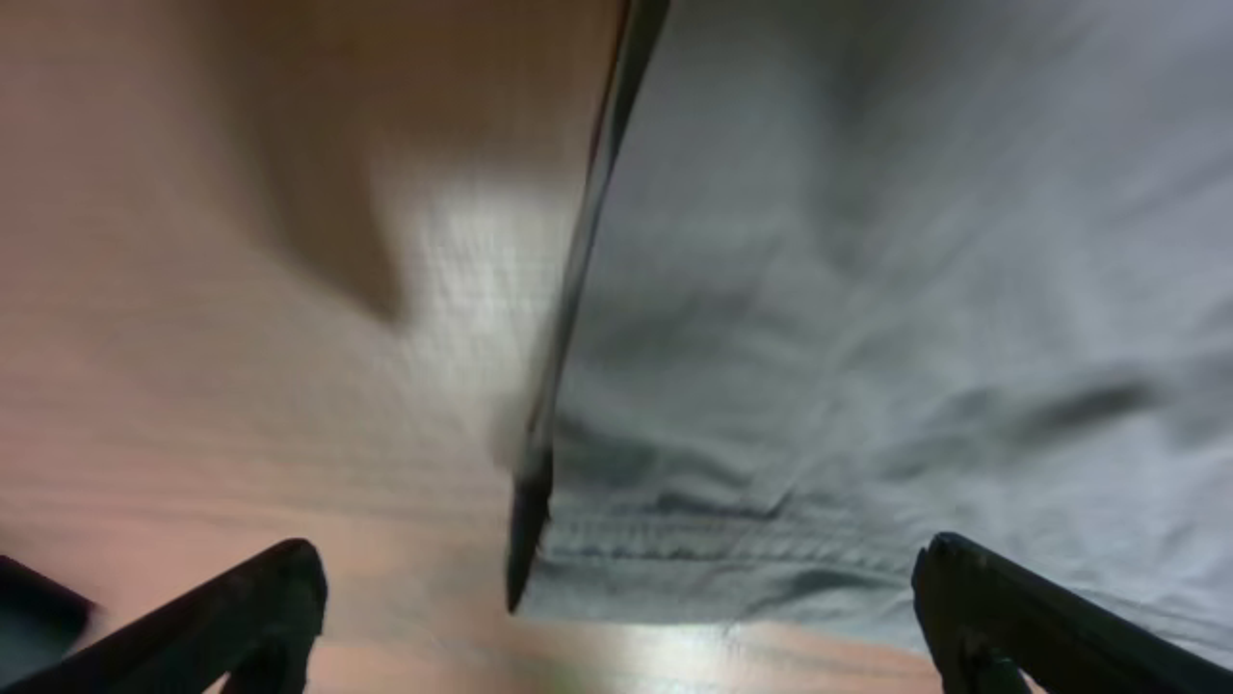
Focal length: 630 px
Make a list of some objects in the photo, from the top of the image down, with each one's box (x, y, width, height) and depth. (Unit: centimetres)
1. gray cloth garment: [520, 0, 713, 663], 12.8 cm
2. black object: [0, 557, 92, 129], 15.2 cm

